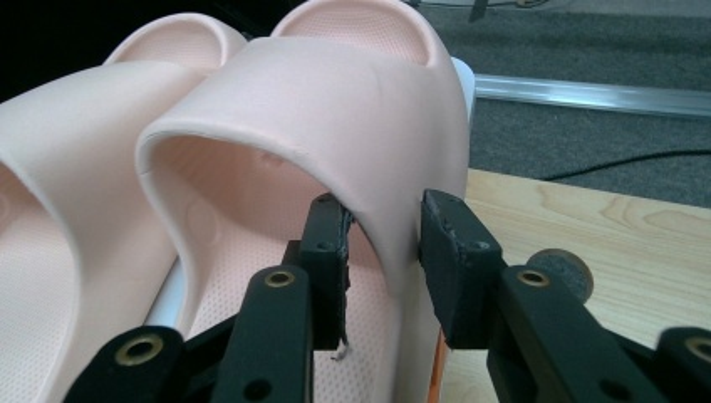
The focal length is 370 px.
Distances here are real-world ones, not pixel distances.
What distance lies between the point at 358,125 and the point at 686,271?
0.993 ft

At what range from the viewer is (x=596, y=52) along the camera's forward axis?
42.36 inches

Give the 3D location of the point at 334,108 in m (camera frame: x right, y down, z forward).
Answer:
(-0.006, -0.027, 0.105)

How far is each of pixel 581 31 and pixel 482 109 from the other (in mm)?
411

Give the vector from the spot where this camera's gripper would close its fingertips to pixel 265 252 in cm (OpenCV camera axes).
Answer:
(-5.2, 1.7, 6.7)

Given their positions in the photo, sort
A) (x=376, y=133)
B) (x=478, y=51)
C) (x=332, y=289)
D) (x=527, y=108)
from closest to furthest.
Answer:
(x=332, y=289)
(x=376, y=133)
(x=527, y=108)
(x=478, y=51)

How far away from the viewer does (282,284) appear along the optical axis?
68mm

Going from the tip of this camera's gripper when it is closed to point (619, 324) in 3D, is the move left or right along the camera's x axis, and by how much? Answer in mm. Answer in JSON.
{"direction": "right", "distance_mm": 186}

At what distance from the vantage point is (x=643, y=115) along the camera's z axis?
0.96m

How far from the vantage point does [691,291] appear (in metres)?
0.26

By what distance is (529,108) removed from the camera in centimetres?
105.1

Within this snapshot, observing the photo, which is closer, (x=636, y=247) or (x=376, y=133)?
(x=376, y=133)

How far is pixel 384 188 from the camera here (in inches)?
4.10

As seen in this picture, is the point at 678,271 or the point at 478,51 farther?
the point at 478,51

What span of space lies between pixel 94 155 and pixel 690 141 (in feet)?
3.98

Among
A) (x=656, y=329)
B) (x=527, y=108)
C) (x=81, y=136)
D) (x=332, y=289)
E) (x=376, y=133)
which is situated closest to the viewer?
(x=332, y=289)

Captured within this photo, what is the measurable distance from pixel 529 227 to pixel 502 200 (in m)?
0.03

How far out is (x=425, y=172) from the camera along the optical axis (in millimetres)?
133

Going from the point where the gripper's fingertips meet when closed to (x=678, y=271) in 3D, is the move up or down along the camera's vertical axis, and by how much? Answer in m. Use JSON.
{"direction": "down", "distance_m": 0.043}

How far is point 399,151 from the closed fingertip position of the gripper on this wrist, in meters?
0.03

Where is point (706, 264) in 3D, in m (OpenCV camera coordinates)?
(0.260, 0.046, 0.267)

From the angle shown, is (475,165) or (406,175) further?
(475,165)

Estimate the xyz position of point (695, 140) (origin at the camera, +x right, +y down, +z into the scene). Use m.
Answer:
(0.848, -0.154, 0.899)

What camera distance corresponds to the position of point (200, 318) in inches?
6.59

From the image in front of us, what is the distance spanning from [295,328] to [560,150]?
1.08 metres

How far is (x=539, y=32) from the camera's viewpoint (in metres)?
1.17

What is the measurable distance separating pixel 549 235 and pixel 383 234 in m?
0.26
